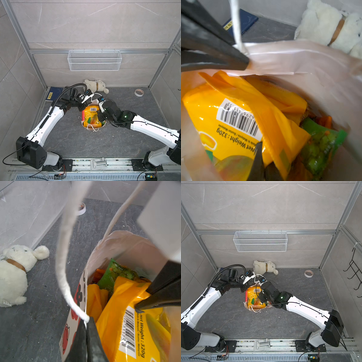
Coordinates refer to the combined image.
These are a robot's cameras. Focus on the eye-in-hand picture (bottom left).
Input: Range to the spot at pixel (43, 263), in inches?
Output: 18 inches
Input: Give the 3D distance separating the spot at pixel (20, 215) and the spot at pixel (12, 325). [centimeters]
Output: 42 centimeters
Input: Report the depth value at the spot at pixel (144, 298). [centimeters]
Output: 12 centimeters
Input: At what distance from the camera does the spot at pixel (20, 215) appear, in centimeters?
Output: 43 centimeters
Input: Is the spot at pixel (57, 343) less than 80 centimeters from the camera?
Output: yes
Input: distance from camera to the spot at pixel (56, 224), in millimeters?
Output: 571 millimeters
